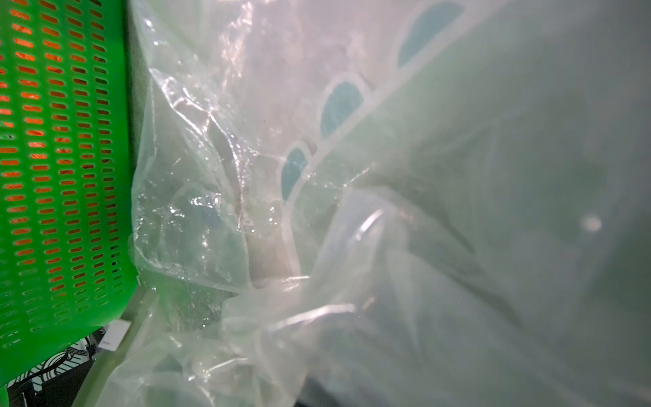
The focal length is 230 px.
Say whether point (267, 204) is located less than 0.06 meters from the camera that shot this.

no

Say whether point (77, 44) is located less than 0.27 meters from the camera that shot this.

yes

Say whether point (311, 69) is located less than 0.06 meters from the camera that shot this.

no

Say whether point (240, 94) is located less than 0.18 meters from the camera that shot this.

yes

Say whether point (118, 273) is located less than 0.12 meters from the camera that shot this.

no

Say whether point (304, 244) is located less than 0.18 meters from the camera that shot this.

yes

